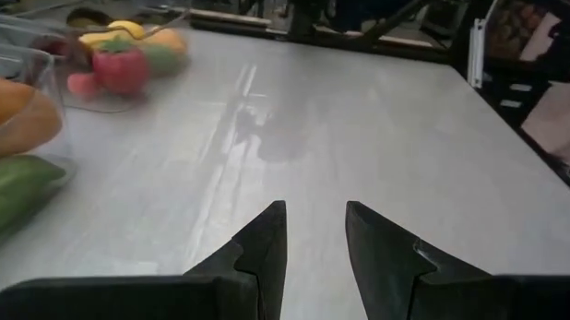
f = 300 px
range to the spot at column 474, row 100	56 centimetres.
measured depth of the spot at column 293, row 245	27 centimetres.
depth to the spot at column 501, row 126	49 centimetres.
depth to the spot at column 388, row 81	58 centimetres.
